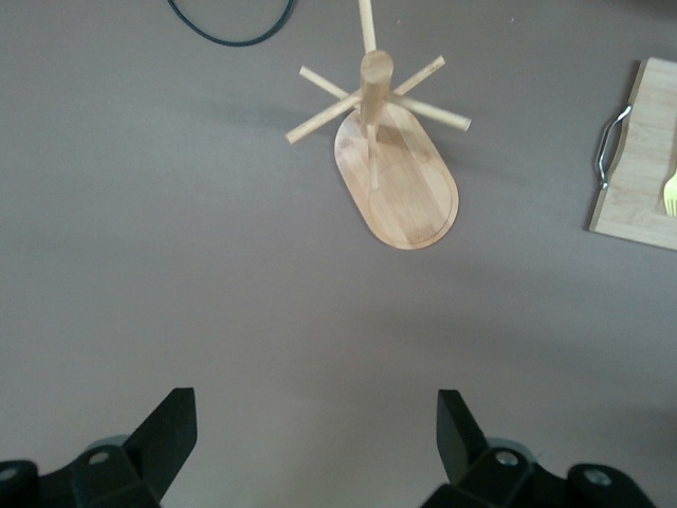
the spot at pixel (462,109) camera range = 58.1 cm.
camera-to-spot at pixel (617,140) distance = 57.3 cm.
lens-to-spot at pixel (371,82) distance = 30.7 cm.
depth to the spot at pixel (250,155) = 60.0 cm.
dist the spot at pixel (482,405) to the spot at pixel (462,109) = 44.9 cm.
the spot at pixel (482,405) observed depth = 63.9 cm.
